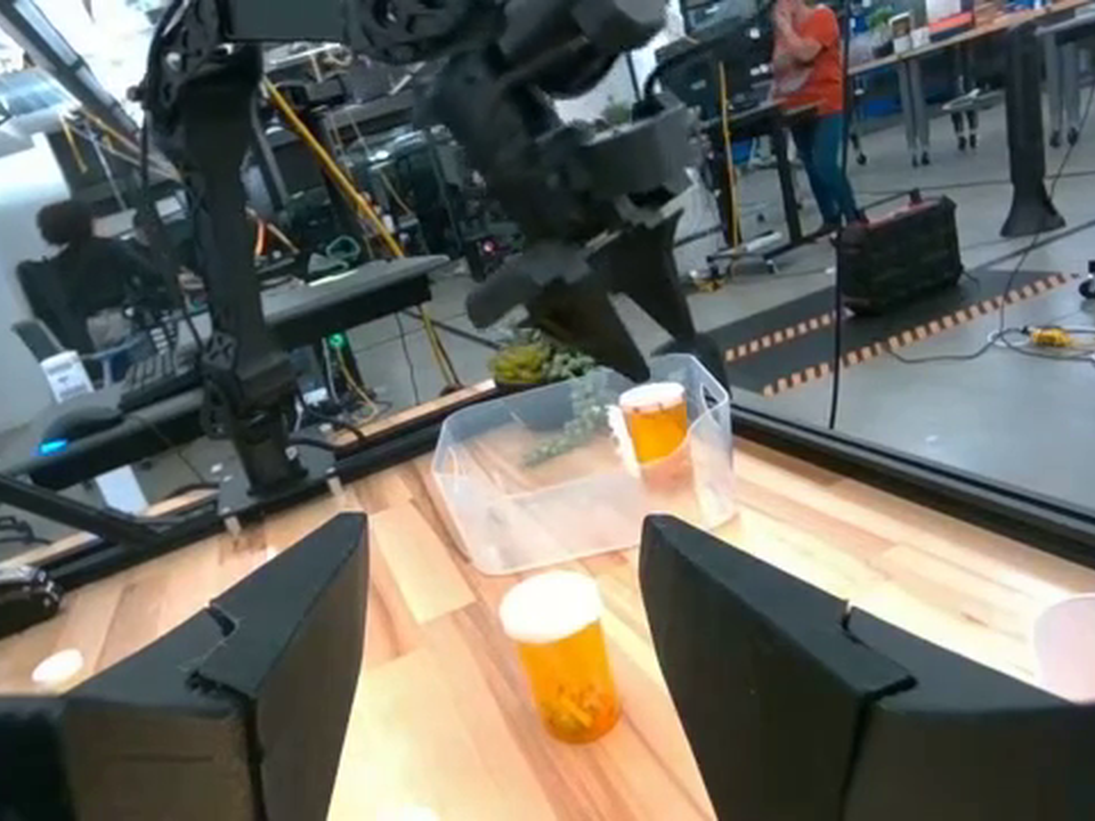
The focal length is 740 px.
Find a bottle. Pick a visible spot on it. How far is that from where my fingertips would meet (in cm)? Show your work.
Where the fingertips would meet: pixel (515, 539), depth ≈ 10.9 cm
Bottle: pixel (562, 653), depth ≈ 32.1 cm
Forward = object depth − fingertip depth = 32.1 − 10.9 = 21.2 cm
Right of the fingertips ≈ 4.1 cm
Down from the fingertips ≈ 8.6 cm
Straight-line distance = √(forward² + right² + down²) = √(21.2² + 4.1² + 8.6²) = 23.2 cm
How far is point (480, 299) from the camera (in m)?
0.385
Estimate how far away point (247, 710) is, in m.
0.057
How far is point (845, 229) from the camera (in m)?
3.121
